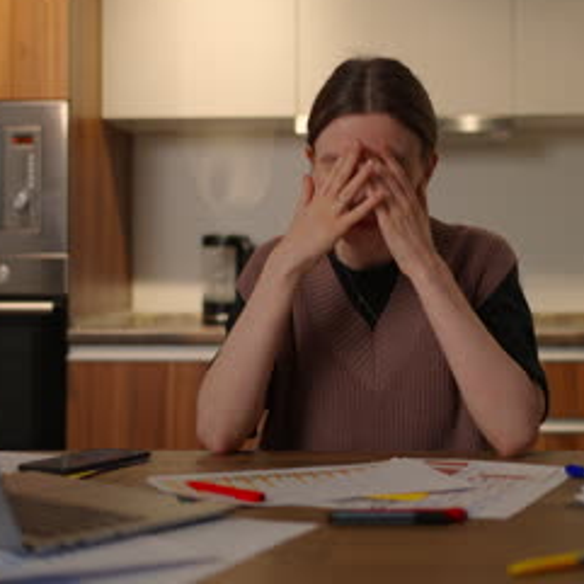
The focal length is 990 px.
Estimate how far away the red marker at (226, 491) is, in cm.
94.7
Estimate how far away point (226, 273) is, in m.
3.15
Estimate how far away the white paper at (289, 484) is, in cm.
102.1
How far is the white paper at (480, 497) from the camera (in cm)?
100.3
